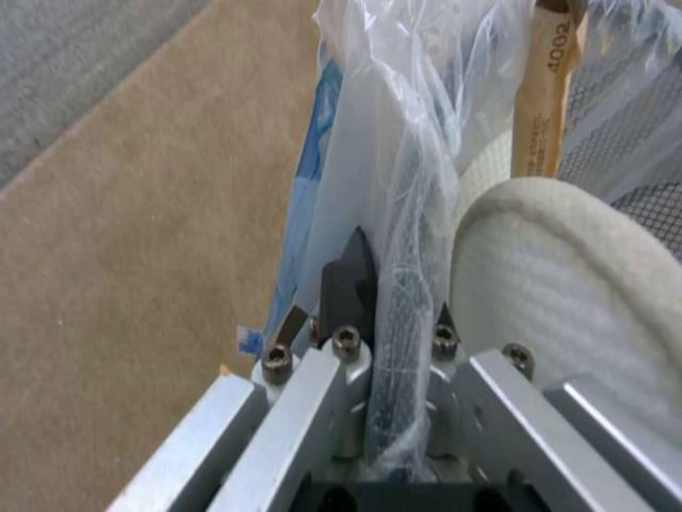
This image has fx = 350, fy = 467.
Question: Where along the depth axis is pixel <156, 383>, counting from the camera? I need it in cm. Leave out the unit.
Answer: 42.3

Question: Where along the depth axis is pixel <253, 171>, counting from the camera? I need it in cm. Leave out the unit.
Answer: 59.4

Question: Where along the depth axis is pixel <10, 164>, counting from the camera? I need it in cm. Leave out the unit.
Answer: 46.0

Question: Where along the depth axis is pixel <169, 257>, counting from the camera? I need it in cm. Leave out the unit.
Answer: 49.1

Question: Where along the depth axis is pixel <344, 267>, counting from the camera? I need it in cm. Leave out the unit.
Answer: 12.4

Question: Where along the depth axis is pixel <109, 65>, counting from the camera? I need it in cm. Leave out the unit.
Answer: 57.4

